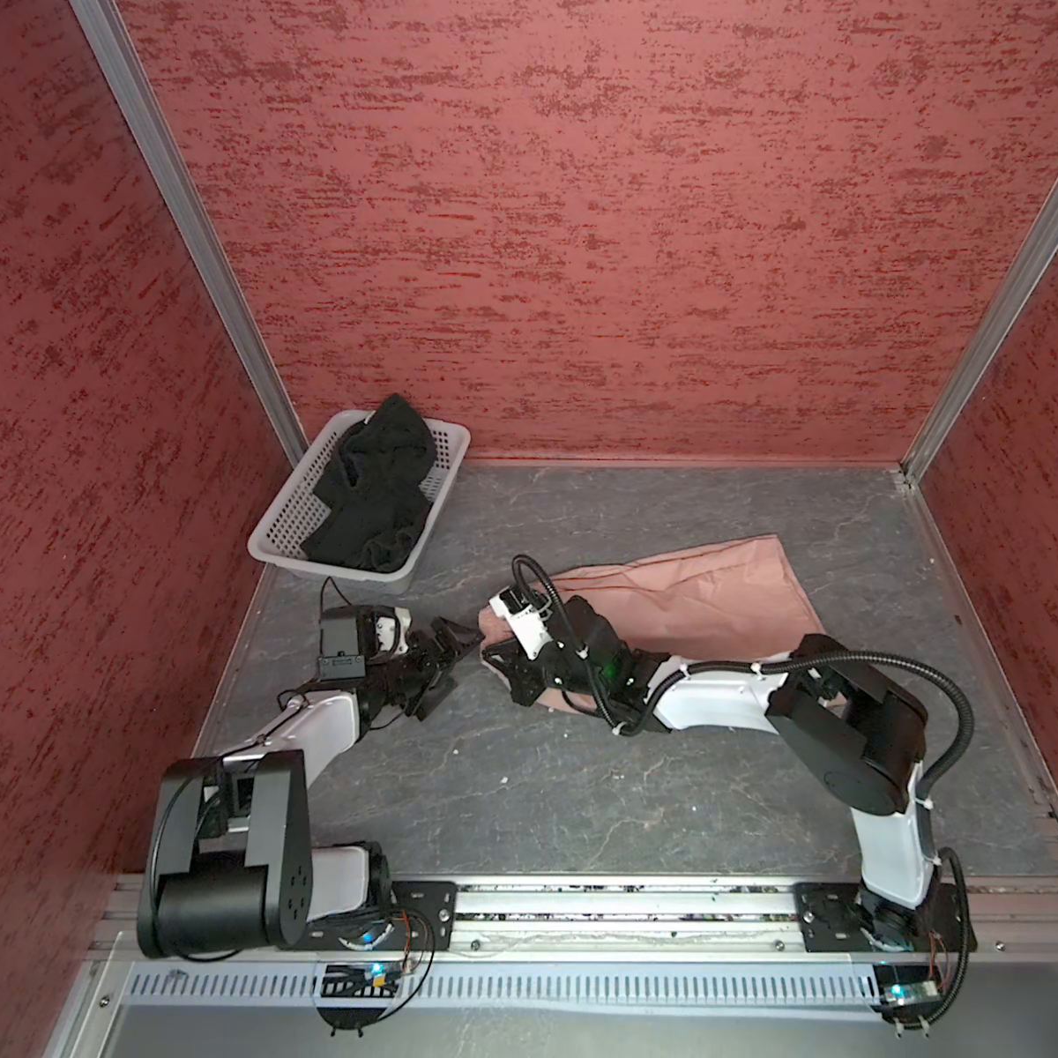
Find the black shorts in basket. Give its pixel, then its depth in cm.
(385, 458), 110.8 cm
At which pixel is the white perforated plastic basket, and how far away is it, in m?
(449, 440), 1.163 m
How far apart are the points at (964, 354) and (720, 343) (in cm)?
41.2
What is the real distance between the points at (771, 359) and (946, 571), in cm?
49.9
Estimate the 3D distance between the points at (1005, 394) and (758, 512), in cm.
42.8
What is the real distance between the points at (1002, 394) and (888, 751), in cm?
78.9
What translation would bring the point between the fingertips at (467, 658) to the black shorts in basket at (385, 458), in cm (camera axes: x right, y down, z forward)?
-17.8, -30.5, 19.8
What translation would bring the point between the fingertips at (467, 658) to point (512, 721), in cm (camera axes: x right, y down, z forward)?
6.4, 9.1, 0.2
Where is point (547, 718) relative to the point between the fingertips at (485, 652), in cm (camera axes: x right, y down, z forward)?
8.3, 10.3, 4.6
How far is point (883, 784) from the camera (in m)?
0.49
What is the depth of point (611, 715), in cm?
70.0
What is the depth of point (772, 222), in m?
0.90
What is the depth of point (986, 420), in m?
1.07
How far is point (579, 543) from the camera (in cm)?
112.1
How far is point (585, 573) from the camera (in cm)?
104.0
